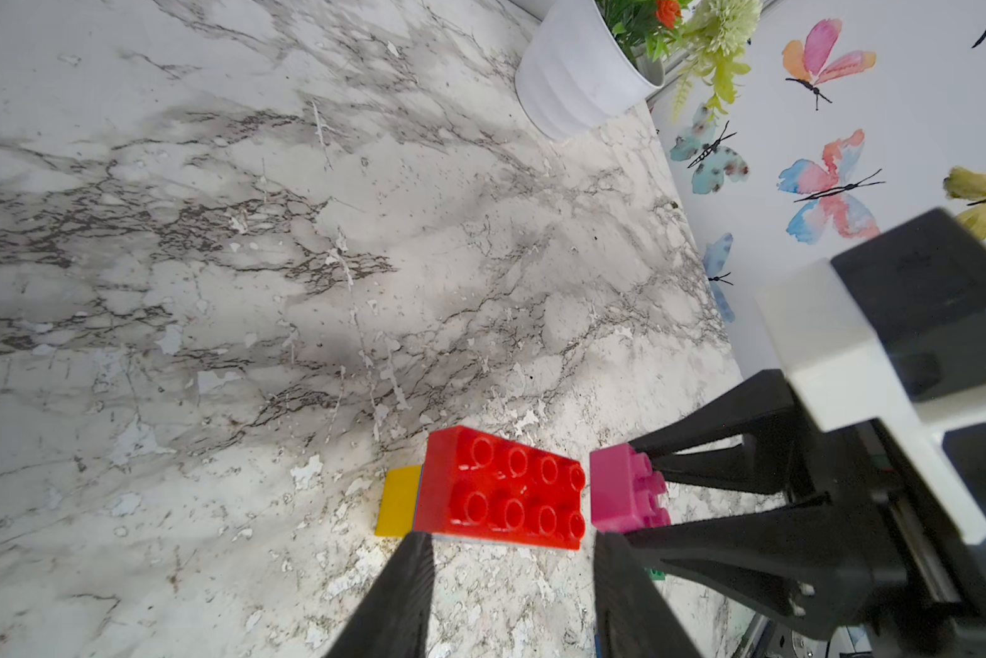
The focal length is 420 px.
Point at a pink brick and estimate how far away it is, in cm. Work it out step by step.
Location: (628, 487)
Opposite edges: (591, 492), (665, 482)
Size in pixels = sqrt((665 - 591)^2 + (492 - 482)^2) = 75 px
True size: about 3.0 cm
Distance = focal length * true size / size in pixels = 420 * 3.0 / 75 = 16.8 cm
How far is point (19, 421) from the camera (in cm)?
15.6
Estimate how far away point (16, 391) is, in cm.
15.7
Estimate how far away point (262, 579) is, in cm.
18.9
